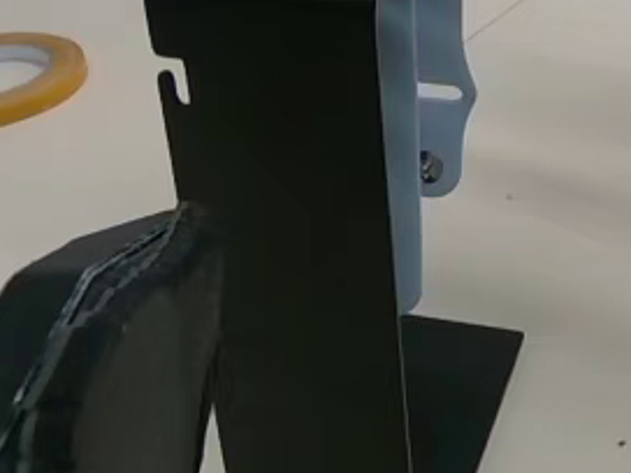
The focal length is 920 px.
Taking 40 cm as the threshold, is pixel <318, 52> beyond it from the camera? Reply YES or NO. NO
Is pixel <342, 233> nearer the camera than pixel <66, 281>, or is it the reverse? Reply in plain English. Pretty sure it's pixel <66, 281>.
Depth to pixel <318, 89>, please. Reply in plain English. That's 15.6 cm.
Roughly how far is pixel <342, 233> from pixel <349, 388> in the actual scene? Reply in plain English. My estimate is 3.8 cm.
Report the depth value at pixel <349, 388>. Reply in plain English. Roughly 18.9 cm.
what depth is pixel <374, 8> at
Reply in plain English. 14.5 cm, roughly.
